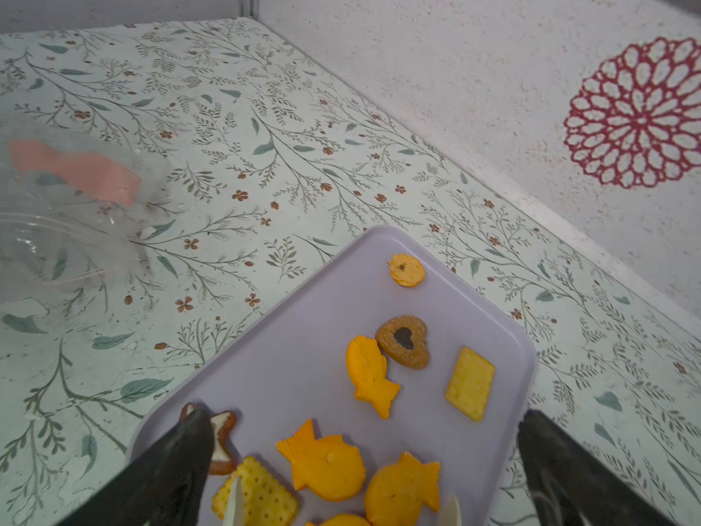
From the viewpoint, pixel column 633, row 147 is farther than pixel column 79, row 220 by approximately 0.094 meters.
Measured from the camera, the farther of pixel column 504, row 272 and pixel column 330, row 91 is pixel column 330, row 91.
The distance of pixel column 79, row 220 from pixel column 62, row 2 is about 0.446 meters.
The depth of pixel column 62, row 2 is 0.505 meters.
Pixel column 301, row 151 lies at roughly 0.443 meters from the camera.
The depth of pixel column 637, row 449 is 0.301 meters.
